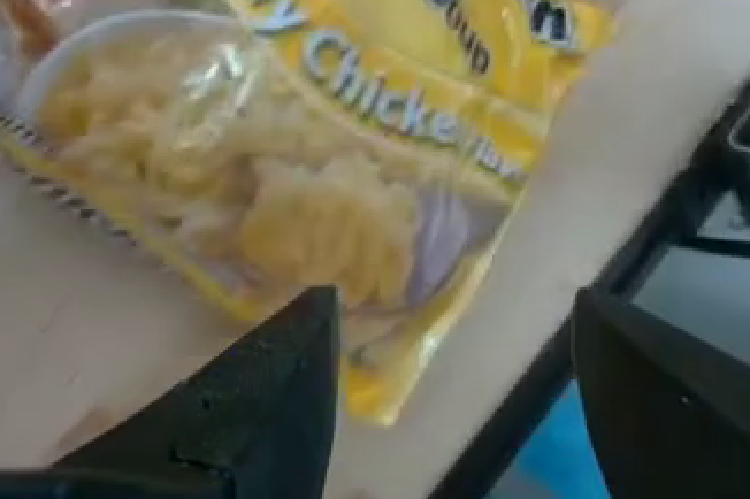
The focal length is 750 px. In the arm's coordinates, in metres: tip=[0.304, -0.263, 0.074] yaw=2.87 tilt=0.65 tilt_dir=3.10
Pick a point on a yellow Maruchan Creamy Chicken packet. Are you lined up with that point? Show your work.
Yellow Maruchan Creamy Chicken packet: pixel (233, 12)
Where the gripper would land if lowered straight down: (308, 250)
Error right in the image ≈ -0.013 m
Error up in the image ≈ 0.045 m
Image right, in the arm's axes = (cos(yaw), sin(yaw)) = (cos(2.87), sin(2.87)) = (-0.963, 0.268)
Image up, in the arm's axes = (-sin(yaw), cos(yaw)) = (-0.268, -0.963)
Move = error right × image right + error up × image up = -0.013 × (-0.963, 0.268) + 0.045 × (-0.268, -0.963) = (0.000, -0.047) m
Target = tip + move = (0.304, -0.263) + (0.000, -0.047) = (0.304, -0.310) m
Length of the move = √(0.000² + (-0.047)²) = 0.047 m
Lined up (within 0.02 m)? 0.047 ≥ 0.02, so no
